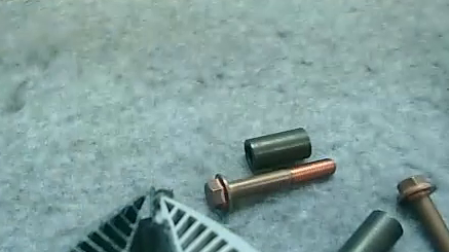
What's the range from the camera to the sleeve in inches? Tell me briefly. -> Approximately 10.1 inches.
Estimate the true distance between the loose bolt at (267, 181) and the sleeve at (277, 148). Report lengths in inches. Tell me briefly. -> Just about 0.8 inches.
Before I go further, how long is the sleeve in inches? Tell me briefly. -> around 1.5 inches
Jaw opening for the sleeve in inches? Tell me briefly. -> It measures about 0.8 inches.
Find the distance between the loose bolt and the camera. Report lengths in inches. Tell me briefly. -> Depth: 9.9 inches.
